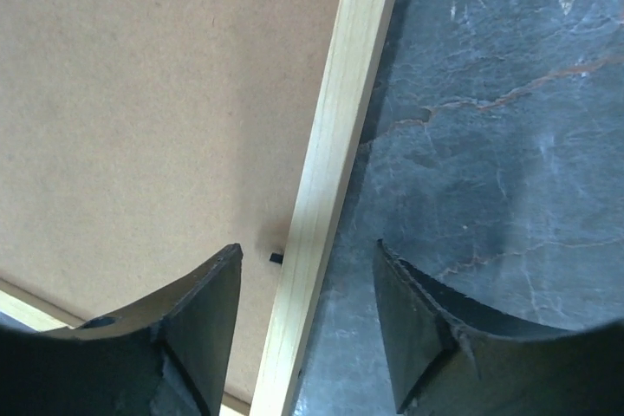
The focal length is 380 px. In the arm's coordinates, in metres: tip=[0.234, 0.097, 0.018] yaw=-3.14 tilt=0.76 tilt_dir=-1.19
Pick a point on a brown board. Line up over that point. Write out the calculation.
Brown board: pixel (130, 106)
Going straight down, the gripper lands at: (308, 250)
Error right in the image ≈ -0.089 m
Error up in the image ≈ 0.058 m
Image right, in the arm's axes = (cos(yaw), sin(yaw)) = (cos(-3.14), sin(-3.14)) = (-1.000, -0.002)
Image up, in the arm's axes = (-sin(yaw), cos(yaw)) = (0.002, -1.000)
Move = error right · image right + error up · image up = -0.089 · (-1.000, -0.002) + 0.058 · (0.002, -1.000) = (0.089, -0.058) m
Goal = tip + move = (0.234, 0.097) + (0.089, -0.058) = (0.323, 0.039) m
Distance to move = √(0.089² + (-0.058)²) = 0.106 m
Lined up before the move (within 0.02 m)? 0.106 ≥ 0.02, so no
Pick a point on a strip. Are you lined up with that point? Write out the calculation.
Strip: pixel (329, 186)
Going straight down, the gripper lands at: (308, 250)
Error right in the image ≈ 0.008 m
Error up in the image ≈ 0.026 m
Image right, in the arm's axes = (cos(yaw), sin(yaw)) = (cos(-3.14), sin(-3.14)) = (-1.000, -0.002)
Image up, in the arm's axes = (-sin(yaw), cos(yaw)) = (0.002, -1.000)
Move = error right · image right + error up · image up = 0.008 · (-1.000, -0.002) + 0.026 · (0.002, -1.000) = (-0.008, -0.026) m
Goal = tip + move = (0.234, 0.097) + (-0.008, -0.026) = (0.226, 0.071) m
Distance to move = √((-0.008)² + (-0.026)²) = 0.027 m
Lined up (within 0.02 m)? 0.027 ≥ 0.02, so no
